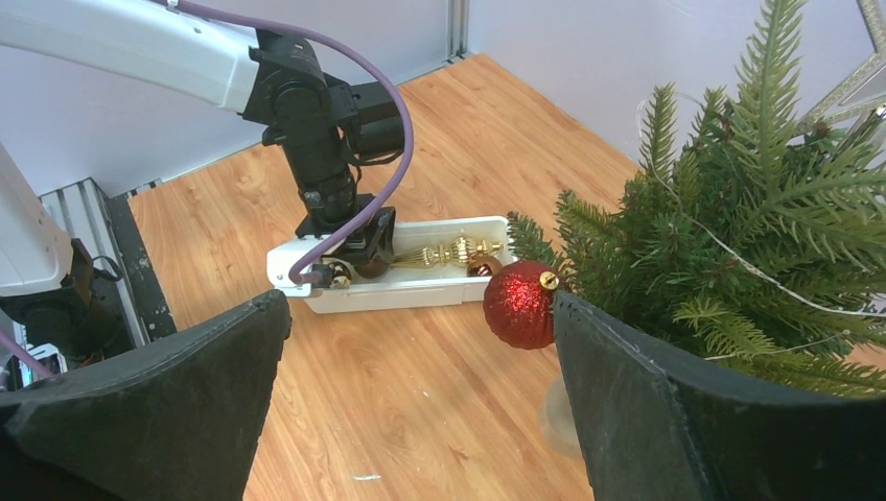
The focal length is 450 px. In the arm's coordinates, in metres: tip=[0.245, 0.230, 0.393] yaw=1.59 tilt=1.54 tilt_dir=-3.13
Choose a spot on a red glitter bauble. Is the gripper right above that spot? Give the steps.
Red glitter bauble: pixel (518, 297)
Where the gripper would land: (430, 498)
Gap right in the picture ~ 0.055 m
Gap up in the picture ~ 0.066 m
Picture right, in the arm's axes = (cos(yaw), sin(yaw)) = (cos(1.59), sin(1.59)) = (-0.019, 1.000)
Picture up, in the arm's axes = (-sin(yaw), cos(yaw)) = (-1.000, -0.019)
Move = gap right * picture right + gap up * picture up = 0.055 * (-0.019, 1.000) + 0.066 * (-1.000, -0.019) = (-0.067, 0.054) m
New position = tip + move = (0.245, 0.230) + (-0.067, 0.054) = (0.178, 0.284) m
Distance to move = sqrt((-0.067)**2 + 0.054**2) = 0.086 m
Lined up (within 0.02 m)? 0.086 >= 0.02, so no
